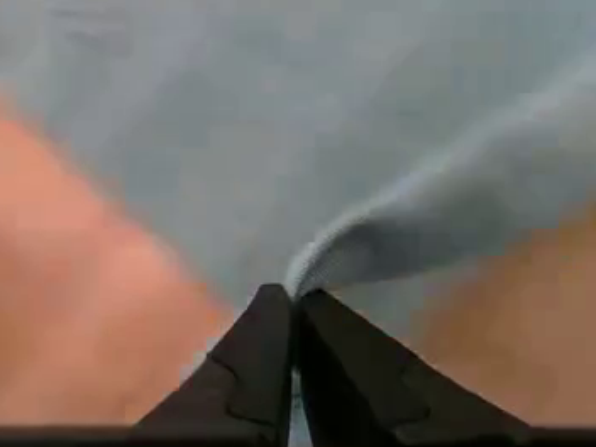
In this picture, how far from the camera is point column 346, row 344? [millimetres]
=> 78
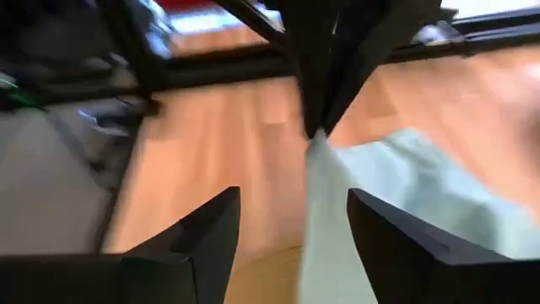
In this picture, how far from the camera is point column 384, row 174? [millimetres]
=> 264
